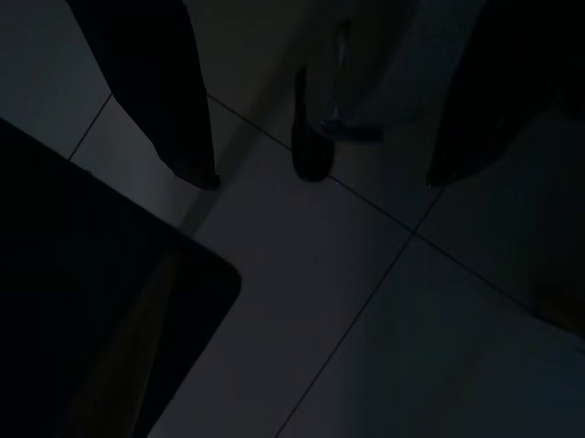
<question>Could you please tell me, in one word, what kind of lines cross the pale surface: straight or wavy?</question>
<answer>Straight</answer>
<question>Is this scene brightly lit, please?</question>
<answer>No, the scene is very dark.</answer>
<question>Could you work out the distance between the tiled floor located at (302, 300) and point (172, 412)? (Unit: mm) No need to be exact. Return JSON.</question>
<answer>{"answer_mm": 324}</answer>
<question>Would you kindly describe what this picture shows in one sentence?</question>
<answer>In very dim light, two dark gripper fingers reach in from the top over a tiled floor, with a dark spoon-shaped object and another slim item between them and a dark, round-cornered surface at the lower left.</answer>
